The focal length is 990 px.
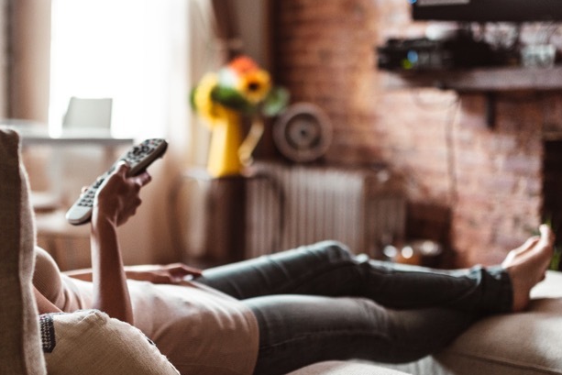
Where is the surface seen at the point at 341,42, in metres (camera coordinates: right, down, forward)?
(0.30, -0.72, 4.95)

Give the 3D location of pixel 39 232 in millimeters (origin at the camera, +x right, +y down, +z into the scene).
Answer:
(-994, 185, 4040)

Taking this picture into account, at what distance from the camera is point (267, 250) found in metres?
4.92

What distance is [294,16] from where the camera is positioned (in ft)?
17.2

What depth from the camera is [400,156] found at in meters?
4.67

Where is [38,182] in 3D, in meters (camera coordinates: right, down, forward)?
(-1.20, -0.02, 4.87)

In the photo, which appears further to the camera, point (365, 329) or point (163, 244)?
point (163, 244)

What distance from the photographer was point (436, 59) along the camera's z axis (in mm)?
3966

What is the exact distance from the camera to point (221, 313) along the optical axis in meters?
1.80

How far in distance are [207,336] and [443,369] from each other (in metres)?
0.62

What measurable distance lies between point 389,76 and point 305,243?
3.06ft

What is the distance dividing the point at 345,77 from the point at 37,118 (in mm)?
1540

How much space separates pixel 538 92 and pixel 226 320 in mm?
2520

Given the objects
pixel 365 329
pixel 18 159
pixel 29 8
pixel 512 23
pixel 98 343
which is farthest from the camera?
pixel 29 8

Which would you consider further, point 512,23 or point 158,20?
point 158,20

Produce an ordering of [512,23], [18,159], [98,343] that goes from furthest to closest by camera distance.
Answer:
[512,23], [98,343], [18,159]

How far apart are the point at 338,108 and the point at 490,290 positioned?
2894 millimetres

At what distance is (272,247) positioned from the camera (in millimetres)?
4891

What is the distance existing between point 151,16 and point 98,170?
95 cm

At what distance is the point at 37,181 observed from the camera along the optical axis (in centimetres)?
485

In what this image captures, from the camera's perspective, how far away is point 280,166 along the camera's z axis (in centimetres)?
483

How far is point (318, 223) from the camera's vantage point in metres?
4.61

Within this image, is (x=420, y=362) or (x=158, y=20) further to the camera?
(x=158, y=20)
